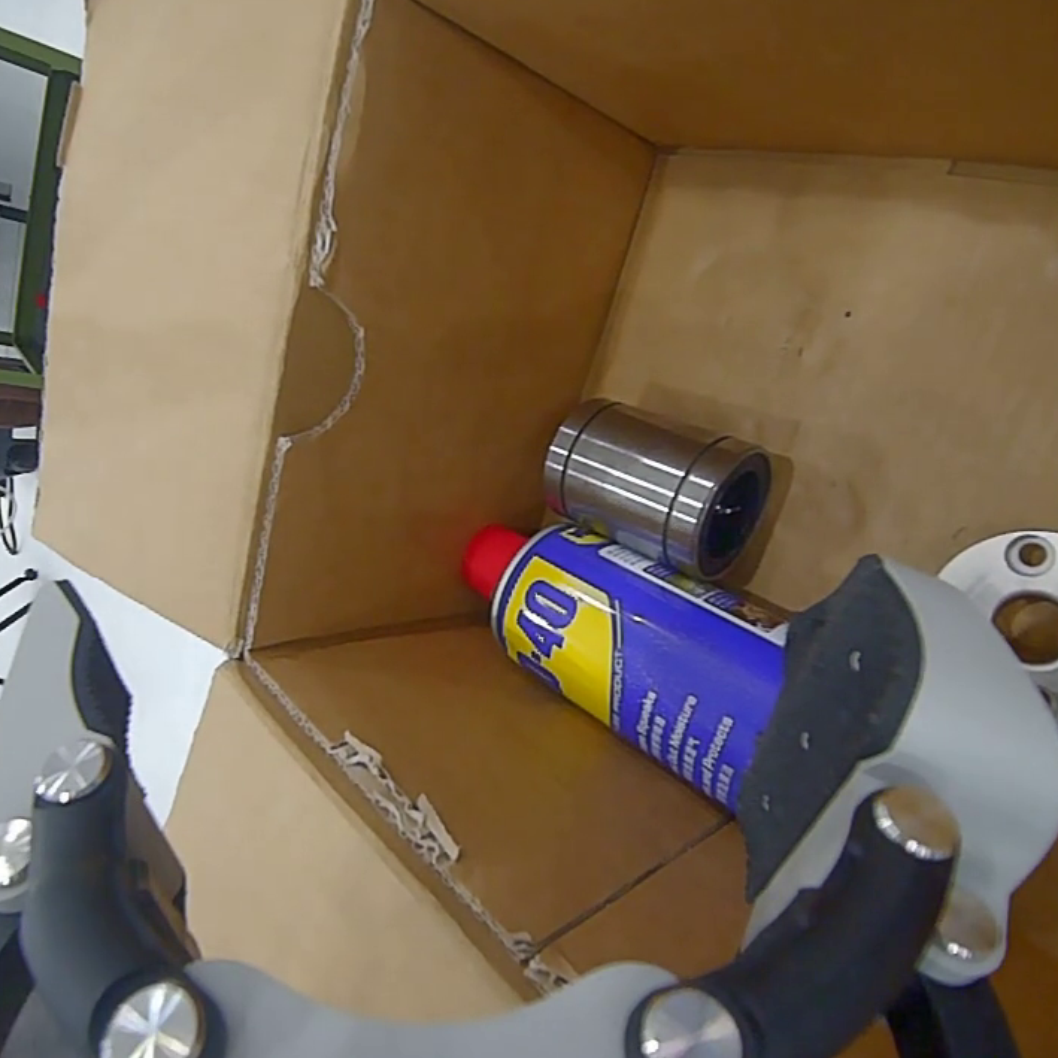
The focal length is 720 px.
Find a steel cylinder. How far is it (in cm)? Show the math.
Pixel: (651, 484)
Opposite edges: (545, 459), (764, 526)
Size in the image = sqrt((764 - 545)^2 + (526 - 459)^2) = 229 px
Actual size ≈ 8.5 cm
Depth = focal length * actual size / size in the image = 720 * 8.5 / 229 = 26.7 cm
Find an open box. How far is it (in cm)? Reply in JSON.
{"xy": [481, 240], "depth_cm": 25.4}
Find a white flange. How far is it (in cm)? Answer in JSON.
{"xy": [1048, 624], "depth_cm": 20.0}
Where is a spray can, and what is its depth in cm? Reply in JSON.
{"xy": [645, 673], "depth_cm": 24.0}
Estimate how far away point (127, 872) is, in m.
0.08
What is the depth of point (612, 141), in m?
0.27
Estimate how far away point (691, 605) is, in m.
0.24
